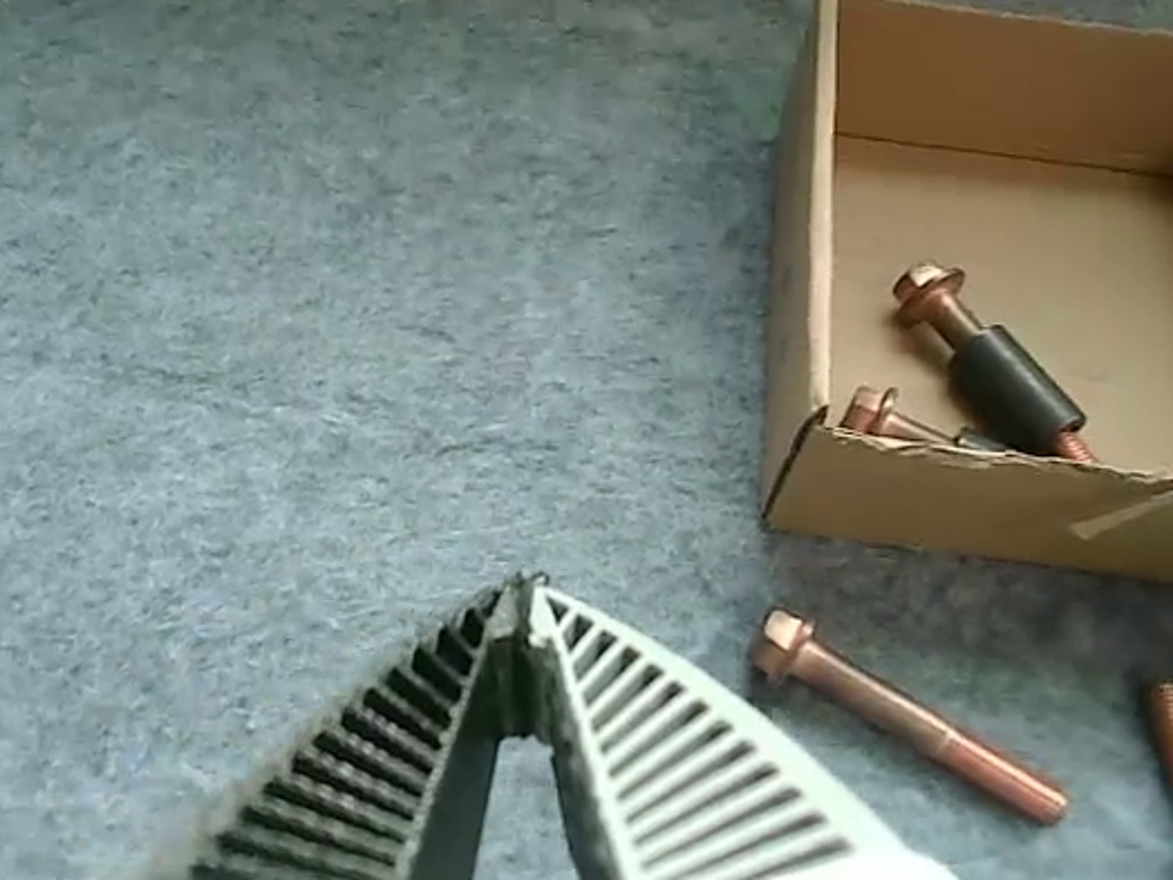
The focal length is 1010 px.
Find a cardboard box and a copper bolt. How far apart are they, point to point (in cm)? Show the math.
Cardboard box: pixel (1100, 171), depth ≈ 33.0 cm
Copper bolt: pixel (786, 648), depth ≈ 22.4 cm
Offset across the image ≈ 18.4 cm
Depth offset = 33.0 − 22.4 = 10.6 cm
Distance = √(offset across the image² + depth offset²) = √(18.4² + 10.6²) = 21.2 cm
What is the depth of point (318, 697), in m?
0.228
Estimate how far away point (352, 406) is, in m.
0.272
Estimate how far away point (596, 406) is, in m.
0.275
